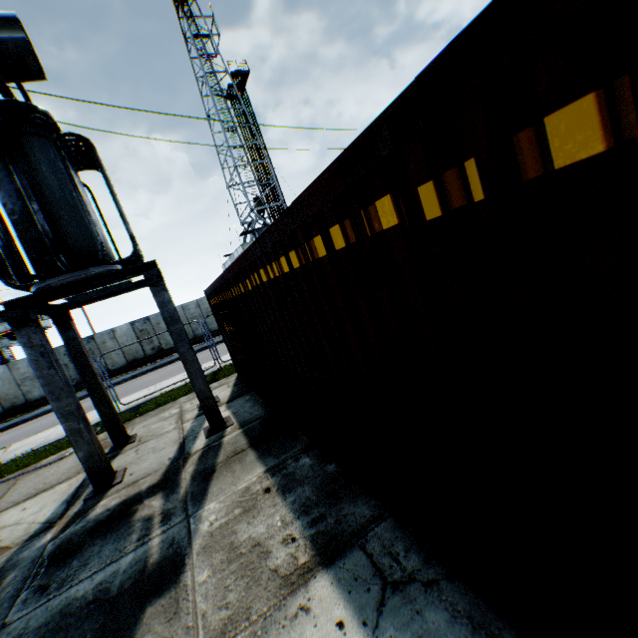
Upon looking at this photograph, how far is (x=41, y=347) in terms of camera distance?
545 cm

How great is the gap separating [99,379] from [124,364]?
18.1 metres

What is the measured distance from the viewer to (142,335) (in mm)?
23703

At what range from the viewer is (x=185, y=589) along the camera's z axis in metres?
3.04

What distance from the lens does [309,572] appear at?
9.07 feet

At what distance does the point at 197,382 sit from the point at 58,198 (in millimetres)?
3989

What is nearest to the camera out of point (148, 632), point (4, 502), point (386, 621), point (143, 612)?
point (386, 621)

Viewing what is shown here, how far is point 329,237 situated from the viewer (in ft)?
7.89

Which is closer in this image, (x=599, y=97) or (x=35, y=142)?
(x=599, y=97)

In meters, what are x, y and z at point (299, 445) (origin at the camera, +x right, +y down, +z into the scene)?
(-0.30, 1.94, 4.91)

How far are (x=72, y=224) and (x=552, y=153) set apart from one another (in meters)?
6.77

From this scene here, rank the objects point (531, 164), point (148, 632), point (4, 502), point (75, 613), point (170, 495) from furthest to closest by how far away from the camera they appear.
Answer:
point (4, 502), point (170, 495), point (75, 613), point (148, 632), point (531, 164)

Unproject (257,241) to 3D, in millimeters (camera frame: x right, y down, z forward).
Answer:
(-732, -922, 3809)

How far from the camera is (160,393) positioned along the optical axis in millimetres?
11984

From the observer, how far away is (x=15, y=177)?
16.7ft

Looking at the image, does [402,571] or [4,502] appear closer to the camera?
[402,571]

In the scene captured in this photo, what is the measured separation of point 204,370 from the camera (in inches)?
504

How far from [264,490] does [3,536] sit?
5.00 m

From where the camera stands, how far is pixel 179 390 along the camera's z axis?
11406mm

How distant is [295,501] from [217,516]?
105cm

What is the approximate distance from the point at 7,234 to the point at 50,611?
6.74m

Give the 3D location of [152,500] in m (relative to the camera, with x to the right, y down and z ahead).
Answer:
(-2.53, 2.75, 4.83)

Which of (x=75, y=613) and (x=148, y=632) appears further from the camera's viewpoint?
(x=75, y=613)
